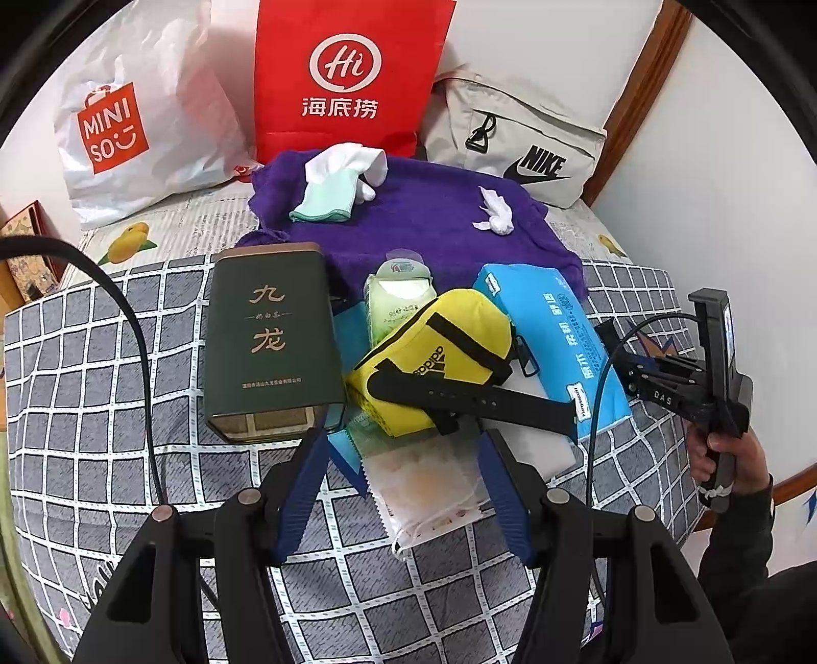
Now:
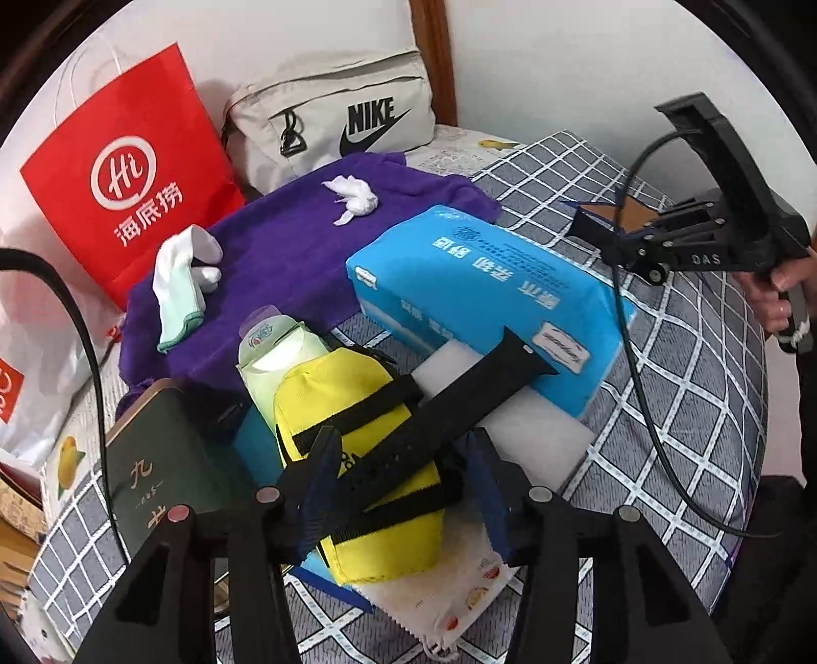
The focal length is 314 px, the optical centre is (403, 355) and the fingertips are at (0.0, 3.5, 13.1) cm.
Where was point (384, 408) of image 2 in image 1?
[482, 363]
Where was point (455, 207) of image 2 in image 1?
[564, 277]
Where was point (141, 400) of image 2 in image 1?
[288, 246]
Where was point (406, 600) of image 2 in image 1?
[398, 498]
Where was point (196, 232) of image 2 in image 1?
[381, 156]
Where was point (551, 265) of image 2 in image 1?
[600, 355]
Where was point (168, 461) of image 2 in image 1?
[303, 303]
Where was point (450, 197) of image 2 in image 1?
[562, 266]
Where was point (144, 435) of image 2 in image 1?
[284, 272]
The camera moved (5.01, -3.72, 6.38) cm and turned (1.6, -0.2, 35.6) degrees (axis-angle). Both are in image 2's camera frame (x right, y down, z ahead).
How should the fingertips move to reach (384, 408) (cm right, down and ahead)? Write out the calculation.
Match in image 1: (482, 363)
Lens distortion: small
With the camera's turn undone = (482, 363) rotated by (-1.6, 0.2, -35.6) degrees = (476, 323)
Shift in x = 476 − 384 = 92 px
Pixels from centre = 476 − 403 = 73 px
Depth = (focal length × move right − pixels from centre × move ahead) / shift = (314 × 5.01 − 73 × 6.38) / 92 = (1573.14 − 465.74) / 92 = 1107.4 / 92 = 12.0 cm
Right of the camera = (x − centre x) × depth / focal length = (384 − 403) × 12.0 / 314 = -0.7 cm
Down from the camera = (y − centre y) × depth / focal length = (408 − 355) × 12.0 / 314 = 2.0 cm
From the fingertips = (right, down, depth) − fingertips = (-0.7, 2.0, 12.0) − (0.0, 3.5, 13.1) = (-0.7, -1.5, -1.1) cm
Is that point where the fingertips would close? maybe
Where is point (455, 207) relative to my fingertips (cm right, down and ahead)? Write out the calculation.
Match in image 1: (564, 277)
Lens distortion: too large to triangulate
Depth by eye ≈ 23.4 cm
Right of the camera ≈ 4.2 cm
Down from the camera ≈ -12.1 cm
From the fingertips = (right, down, depth) − fingertips = (4.2, -12.1, 23.4) − (0.0, 3.5, 13.1) = (4.2, -15.6, 10.3) cm
Is that point where the fingertips would close? no
